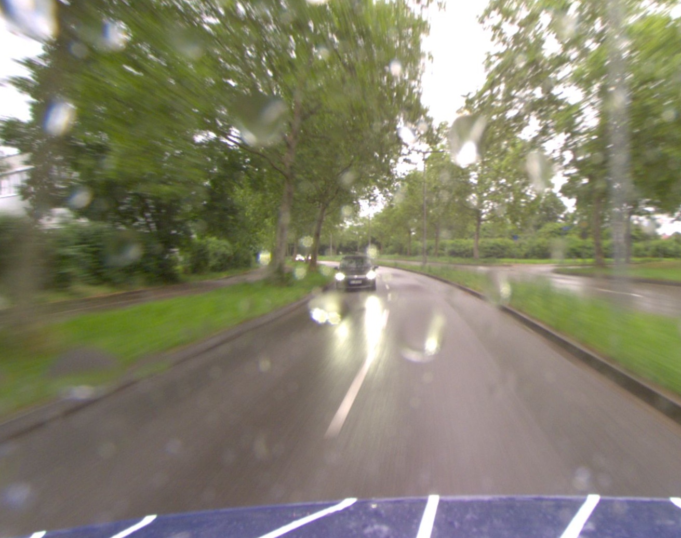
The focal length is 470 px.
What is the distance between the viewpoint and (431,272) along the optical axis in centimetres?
3114

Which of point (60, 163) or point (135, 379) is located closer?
point (135, 379)

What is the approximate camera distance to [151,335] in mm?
10159

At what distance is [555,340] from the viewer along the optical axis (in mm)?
7560

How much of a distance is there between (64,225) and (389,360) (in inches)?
1501

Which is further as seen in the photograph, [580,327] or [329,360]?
[329,360]

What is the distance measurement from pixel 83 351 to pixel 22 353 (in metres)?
1.25

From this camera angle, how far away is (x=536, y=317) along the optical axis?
360 inches

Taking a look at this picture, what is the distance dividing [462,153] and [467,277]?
34.6 meters

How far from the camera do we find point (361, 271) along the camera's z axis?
832 inches

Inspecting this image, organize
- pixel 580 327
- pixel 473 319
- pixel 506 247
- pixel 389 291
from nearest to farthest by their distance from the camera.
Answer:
pixel 580 327 → pixel 473 319 → pixel 389 291 → pixel 506 247

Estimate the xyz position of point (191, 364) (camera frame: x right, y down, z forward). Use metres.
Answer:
(-2.35, 1.59, 8.67)

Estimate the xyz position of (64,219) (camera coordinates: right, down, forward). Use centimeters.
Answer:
(-1955, -368, 3980)

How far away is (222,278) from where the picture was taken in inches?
1365

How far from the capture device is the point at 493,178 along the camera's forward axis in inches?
1931

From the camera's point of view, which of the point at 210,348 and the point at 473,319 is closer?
the point at 210,348

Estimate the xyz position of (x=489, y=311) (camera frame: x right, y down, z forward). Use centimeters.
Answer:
(438, 123, 1301)

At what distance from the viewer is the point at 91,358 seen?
8.98 metres

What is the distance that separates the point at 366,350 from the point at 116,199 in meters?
19.1

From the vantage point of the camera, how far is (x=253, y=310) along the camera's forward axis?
13.5m

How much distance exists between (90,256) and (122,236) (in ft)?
9.13

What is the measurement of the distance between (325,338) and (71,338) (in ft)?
15.5

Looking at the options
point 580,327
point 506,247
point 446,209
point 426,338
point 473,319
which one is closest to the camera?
point 580,327
